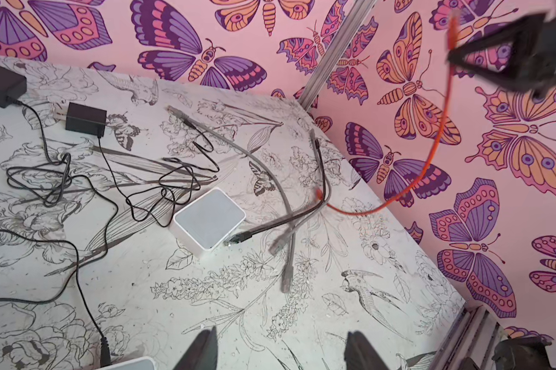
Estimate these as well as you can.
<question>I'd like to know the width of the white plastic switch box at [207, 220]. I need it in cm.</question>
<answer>6.9 cm.</answer>
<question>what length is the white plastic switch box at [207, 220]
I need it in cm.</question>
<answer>10.2 cm.</answer>
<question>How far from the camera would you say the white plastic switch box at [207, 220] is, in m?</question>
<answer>0.413 m.</answer>
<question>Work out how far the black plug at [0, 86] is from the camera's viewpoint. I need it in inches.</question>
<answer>14.9 in.</answer>
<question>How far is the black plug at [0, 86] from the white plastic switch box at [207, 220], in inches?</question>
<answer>12.4 in.</answer>
